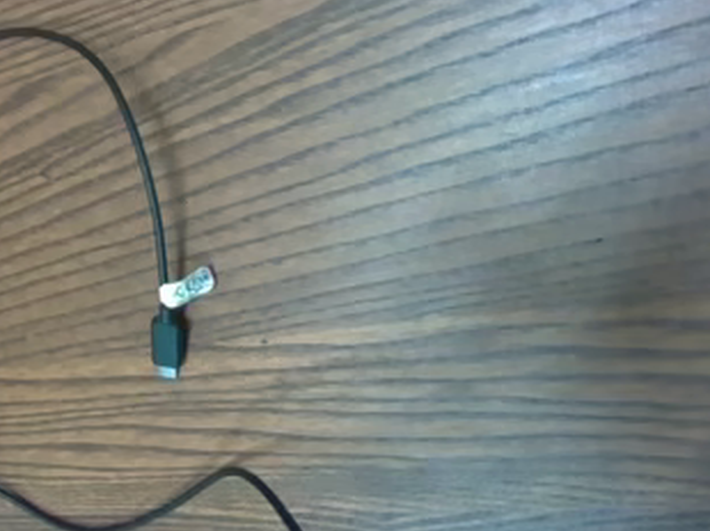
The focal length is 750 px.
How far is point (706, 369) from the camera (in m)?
0.23
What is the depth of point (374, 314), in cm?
27.0
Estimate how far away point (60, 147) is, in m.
0.31
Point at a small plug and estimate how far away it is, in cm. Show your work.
Position in the image: (168, 328)
Edge pixels: (169, 310), (169, 378)
Apparent size = 378 − 310 = 68 px
Real size ≈ 2.9 cm
Distance from the camera = focal length × real size / apparent size = 750 × 2.9 / 68 = 32.0 cm
